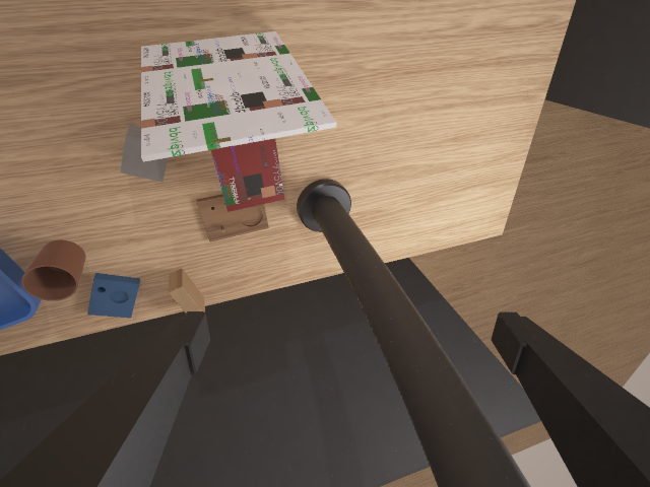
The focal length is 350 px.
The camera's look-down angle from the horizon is 51°.
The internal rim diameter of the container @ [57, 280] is 5.4 cm.
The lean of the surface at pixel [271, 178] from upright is 90°.
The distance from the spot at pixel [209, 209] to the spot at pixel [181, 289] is 13.1 cm.
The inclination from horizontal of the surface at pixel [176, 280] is 90°.
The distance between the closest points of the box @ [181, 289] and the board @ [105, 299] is 4.2 cm.
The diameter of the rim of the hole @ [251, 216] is 3.6 cm.
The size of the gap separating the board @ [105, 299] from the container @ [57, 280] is 2.0 cm.
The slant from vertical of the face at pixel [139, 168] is 90°.
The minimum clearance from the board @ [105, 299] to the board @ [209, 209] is 12.5 cm.
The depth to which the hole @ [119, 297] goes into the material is 0.5 cm.
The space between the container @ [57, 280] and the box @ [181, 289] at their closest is 11.2 cm.
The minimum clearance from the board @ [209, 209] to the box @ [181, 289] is 6.7 cm.
